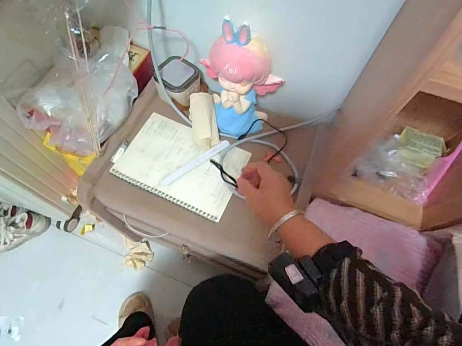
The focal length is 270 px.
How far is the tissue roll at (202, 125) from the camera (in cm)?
59.7
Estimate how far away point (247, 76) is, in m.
0.484
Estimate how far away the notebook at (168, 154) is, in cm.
58.0
